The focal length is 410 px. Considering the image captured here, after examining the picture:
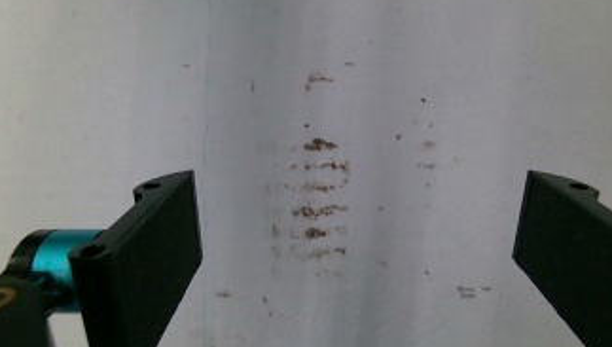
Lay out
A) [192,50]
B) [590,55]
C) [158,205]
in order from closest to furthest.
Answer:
1. [158,205]
2. [590,55]
3. [192,50]

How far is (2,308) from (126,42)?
204 mm

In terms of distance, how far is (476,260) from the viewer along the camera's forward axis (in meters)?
0.199

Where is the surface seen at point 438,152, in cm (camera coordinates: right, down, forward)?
(6.6, -1.0, 20.3)

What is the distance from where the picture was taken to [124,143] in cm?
23.6

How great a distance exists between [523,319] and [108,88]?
0.828 feet

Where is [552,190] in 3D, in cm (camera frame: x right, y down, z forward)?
(5.4, 0.4, 8.7)

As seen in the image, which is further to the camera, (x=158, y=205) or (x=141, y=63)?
(x=141, y=63)

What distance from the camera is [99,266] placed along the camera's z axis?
0.068 m

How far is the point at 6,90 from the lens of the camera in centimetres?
25.1

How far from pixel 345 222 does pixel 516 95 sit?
4.11 inches

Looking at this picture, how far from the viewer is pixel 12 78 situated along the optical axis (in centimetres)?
25.0

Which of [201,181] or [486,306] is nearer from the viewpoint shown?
[486,306]

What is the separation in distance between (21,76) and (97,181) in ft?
0.258

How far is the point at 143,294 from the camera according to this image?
78mm

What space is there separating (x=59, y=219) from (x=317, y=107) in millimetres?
164

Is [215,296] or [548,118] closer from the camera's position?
[548,118]

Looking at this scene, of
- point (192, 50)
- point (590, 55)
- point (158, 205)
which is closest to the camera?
point (158, 205)

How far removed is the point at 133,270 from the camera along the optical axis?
0.075 meters

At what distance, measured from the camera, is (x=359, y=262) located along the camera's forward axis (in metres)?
0.210

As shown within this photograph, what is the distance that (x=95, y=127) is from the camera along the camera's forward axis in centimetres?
23.9

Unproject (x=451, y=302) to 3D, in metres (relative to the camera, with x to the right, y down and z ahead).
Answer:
(0.073, 0.065, 0.201)

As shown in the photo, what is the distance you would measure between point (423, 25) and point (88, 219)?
0.212m
